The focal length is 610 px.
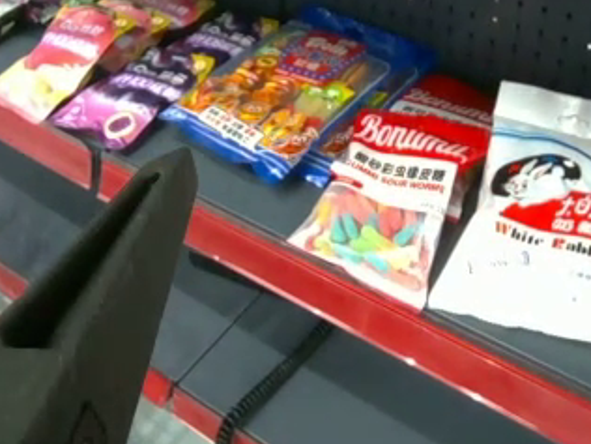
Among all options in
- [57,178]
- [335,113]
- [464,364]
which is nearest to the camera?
[464,364]

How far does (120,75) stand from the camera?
0.716 meters

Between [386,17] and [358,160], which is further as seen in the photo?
[386,17]

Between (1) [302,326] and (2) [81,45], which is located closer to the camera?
(2) [81,45]

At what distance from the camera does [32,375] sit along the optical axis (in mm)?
80

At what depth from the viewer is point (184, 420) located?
36.57 inches

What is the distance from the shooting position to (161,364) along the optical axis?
37.00 inches

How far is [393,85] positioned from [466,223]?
0.666 feet

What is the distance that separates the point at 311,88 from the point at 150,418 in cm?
60.2

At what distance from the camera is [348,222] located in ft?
1.692

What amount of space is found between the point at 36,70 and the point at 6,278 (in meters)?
0.493

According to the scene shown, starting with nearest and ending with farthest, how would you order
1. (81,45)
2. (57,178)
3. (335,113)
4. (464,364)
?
(464,364) → (335,113) → (81,45) → (57,178)

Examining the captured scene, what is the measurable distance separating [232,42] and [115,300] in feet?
2.206

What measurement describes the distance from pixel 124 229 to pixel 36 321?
2.2 centimetres

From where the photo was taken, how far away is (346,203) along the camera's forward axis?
0.524 m

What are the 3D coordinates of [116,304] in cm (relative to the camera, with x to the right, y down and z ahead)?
(-2.5, 1.2, 9.6)

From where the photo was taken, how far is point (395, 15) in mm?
673

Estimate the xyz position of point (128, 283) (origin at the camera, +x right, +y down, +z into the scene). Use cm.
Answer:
(-2.5, 0.9, 9.9)

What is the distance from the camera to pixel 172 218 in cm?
11.8

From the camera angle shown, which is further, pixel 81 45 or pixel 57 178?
pixel 57 178

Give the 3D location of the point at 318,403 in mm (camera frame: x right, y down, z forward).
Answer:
(37, 247, 855)

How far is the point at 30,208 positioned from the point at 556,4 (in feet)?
3.137

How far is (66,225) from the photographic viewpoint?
3.704ft
